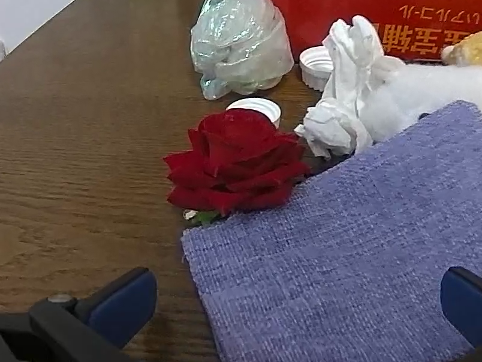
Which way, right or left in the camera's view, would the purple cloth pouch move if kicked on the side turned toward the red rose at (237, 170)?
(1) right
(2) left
1
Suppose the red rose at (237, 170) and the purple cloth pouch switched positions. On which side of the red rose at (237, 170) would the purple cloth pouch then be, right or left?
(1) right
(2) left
2
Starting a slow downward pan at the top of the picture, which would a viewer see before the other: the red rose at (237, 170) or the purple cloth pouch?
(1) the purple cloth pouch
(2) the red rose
2
